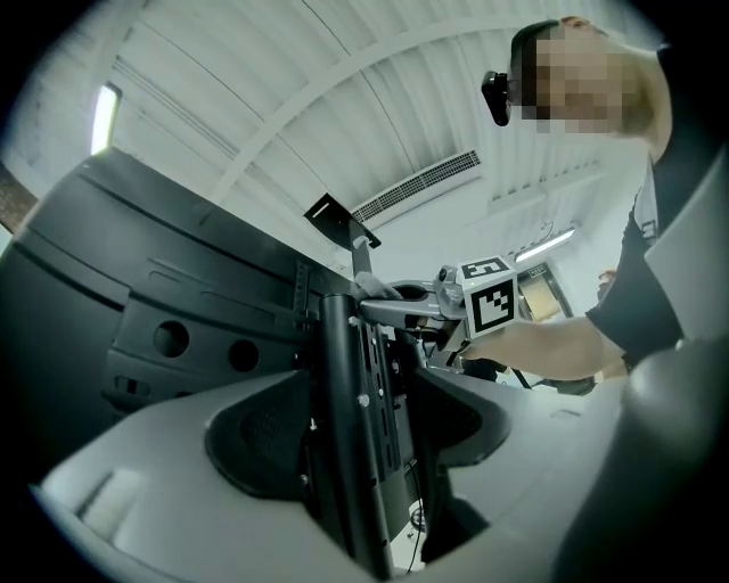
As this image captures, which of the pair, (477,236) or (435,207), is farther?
(477,236)

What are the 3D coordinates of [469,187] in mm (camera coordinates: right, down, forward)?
(883, -855, 1209)

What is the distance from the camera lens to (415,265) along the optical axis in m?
2.75

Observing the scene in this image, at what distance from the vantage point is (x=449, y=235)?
1.73 metres

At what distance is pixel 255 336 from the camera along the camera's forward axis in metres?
0.15

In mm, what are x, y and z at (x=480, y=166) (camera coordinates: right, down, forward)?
(894, -949, 1035)

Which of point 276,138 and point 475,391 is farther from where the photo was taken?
point 276,138

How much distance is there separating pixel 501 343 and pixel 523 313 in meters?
3.88

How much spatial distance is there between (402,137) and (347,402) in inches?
64.02

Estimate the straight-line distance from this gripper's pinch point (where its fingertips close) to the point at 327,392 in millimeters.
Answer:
97

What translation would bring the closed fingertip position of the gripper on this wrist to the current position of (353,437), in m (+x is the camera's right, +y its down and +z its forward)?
(-0.020, 0.100, 0.032)

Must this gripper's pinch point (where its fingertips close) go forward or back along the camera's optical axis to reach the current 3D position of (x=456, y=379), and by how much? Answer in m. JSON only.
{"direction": "back", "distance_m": 0.043}

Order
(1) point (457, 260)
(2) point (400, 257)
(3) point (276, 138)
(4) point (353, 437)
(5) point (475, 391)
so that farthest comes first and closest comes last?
(1) point (457, 260)
(2) point (400, 257)
(3) point (276, 138)
(4) point (353, 437)
(5) point (475, 391)

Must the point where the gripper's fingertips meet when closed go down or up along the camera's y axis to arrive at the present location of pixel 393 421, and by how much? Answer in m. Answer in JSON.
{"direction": "down", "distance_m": 0.178}

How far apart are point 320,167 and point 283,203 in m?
0.49

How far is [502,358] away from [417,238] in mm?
1688

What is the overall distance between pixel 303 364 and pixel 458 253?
293.2 centimetres

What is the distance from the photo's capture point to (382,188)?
1470mm

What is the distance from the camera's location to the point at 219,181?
100.5cm

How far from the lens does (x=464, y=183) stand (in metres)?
1.21

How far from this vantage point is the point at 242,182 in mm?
1162

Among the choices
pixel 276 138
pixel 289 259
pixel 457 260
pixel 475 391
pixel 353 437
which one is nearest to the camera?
pixel 475 391

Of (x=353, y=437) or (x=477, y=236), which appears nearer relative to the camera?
(x=353, y=437)

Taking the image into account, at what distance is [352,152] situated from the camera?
3.769 feet

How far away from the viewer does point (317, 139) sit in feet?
3.35

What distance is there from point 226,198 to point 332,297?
1822 mm

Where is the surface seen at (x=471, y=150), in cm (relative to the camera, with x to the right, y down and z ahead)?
(80.7, -105.4, 98.9)
